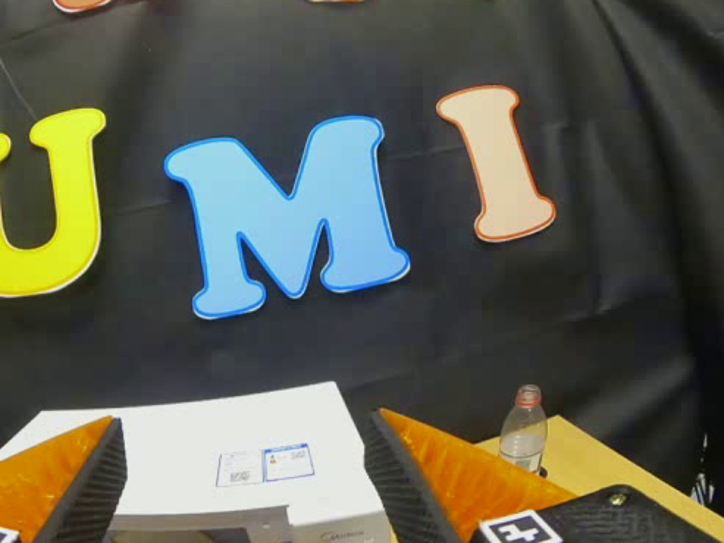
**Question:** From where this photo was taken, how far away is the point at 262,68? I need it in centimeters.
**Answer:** 67.1

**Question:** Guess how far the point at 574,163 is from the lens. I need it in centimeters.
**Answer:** 81.5

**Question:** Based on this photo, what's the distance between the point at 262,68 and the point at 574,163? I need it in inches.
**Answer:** 23.8

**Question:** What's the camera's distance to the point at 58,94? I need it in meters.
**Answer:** 0.573

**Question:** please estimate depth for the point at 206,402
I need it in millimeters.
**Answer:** 565

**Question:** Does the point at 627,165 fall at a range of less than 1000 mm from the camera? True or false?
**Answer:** True

